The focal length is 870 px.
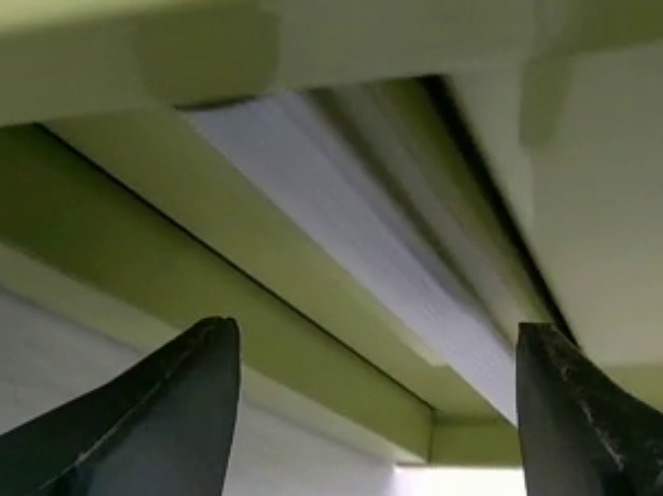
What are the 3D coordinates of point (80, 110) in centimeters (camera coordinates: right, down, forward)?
(-2.5, -1.4, 8.9)

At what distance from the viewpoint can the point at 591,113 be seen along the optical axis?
109 millimetres

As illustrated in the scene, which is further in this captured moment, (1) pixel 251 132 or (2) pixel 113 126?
(2) pixel 113 126

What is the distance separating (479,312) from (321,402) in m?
0.090

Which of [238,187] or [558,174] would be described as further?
[238,187]

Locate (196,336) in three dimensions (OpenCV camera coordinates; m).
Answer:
(-0.020, 0.013, 0.133)

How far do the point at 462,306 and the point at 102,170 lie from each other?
2.55 inches

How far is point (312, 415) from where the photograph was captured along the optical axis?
243mm

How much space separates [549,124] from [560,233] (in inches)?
1.46

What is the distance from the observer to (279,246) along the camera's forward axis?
0.176 m

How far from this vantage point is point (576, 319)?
18.9cm

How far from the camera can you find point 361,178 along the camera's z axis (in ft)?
0.340

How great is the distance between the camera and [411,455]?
0.300m

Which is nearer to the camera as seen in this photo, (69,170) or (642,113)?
(642,113)

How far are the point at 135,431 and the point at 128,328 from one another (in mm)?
75

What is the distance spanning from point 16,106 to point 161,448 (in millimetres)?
42

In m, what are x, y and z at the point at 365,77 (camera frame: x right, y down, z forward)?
(0.003, -0.015, 0.077)

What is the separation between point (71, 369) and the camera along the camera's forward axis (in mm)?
168

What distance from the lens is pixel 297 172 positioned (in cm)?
10.1

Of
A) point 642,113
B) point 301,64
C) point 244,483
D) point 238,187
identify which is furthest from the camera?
point 244,483

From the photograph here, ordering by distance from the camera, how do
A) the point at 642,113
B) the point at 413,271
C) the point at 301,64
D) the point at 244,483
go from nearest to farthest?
1. the point at 301,64
2. the point at 642,113
3. the point at 413,271
4. the point at 244,483

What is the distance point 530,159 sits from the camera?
123mm
